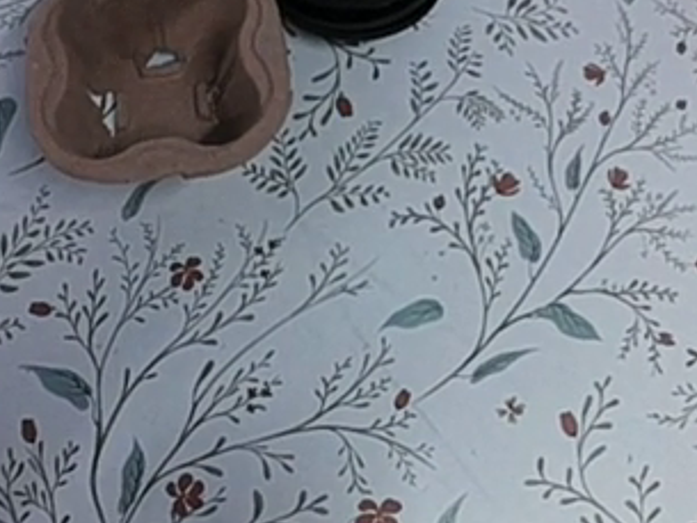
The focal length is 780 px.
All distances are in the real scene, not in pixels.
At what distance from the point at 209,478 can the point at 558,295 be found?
0.533 feet

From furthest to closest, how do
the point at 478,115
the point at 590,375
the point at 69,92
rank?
the point at 478,115, the point at 590,375, the point at 69,92

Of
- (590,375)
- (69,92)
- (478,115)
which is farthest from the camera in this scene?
(478,115)

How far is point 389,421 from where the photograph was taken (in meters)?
0.302

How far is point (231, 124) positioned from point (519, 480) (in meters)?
0.186

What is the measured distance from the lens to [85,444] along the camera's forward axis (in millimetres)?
287

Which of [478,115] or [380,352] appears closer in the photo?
[380,352]

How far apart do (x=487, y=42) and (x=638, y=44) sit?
8.4 cm

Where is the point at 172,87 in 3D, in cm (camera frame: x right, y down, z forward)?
(-7.9, -7.6, 33.5)

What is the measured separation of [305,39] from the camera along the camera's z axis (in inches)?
13.83

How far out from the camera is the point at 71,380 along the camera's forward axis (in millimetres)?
293

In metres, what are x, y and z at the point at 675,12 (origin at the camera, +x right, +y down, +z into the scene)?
(0.177, -0.134, 0.383)

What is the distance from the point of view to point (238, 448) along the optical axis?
0.293m

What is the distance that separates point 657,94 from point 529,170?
0.287 feet

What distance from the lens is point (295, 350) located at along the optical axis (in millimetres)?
307

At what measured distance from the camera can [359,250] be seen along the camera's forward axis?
1.057ft

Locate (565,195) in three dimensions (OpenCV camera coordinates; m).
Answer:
(0.098, -0.029, 0.340)

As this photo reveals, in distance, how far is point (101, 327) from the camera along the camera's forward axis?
30.1cm

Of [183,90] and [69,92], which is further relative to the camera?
[183,90]

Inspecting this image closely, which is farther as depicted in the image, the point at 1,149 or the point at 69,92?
the point at 1,149

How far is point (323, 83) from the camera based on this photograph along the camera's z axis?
1.131 feet

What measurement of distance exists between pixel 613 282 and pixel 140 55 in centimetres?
23.4

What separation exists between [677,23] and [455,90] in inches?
5.49
